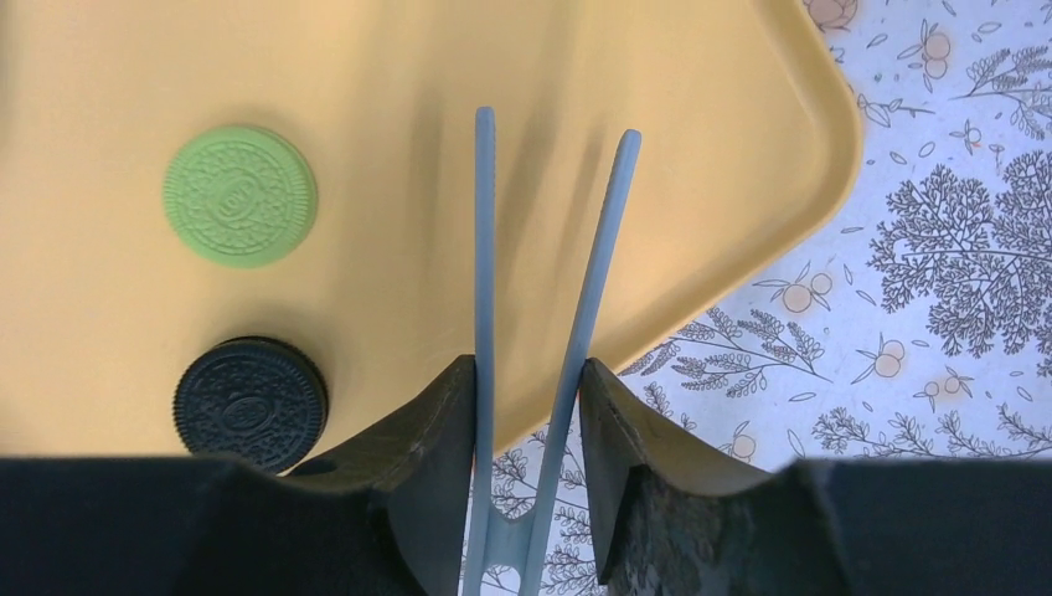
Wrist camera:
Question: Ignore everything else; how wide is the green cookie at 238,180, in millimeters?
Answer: 45 mm

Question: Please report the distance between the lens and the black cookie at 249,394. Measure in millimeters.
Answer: 172 mm

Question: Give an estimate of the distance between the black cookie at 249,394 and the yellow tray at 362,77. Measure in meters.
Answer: 0.11 m

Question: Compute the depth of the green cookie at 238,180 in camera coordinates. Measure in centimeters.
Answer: 17 cm

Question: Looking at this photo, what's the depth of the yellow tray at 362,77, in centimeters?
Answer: 18 cm

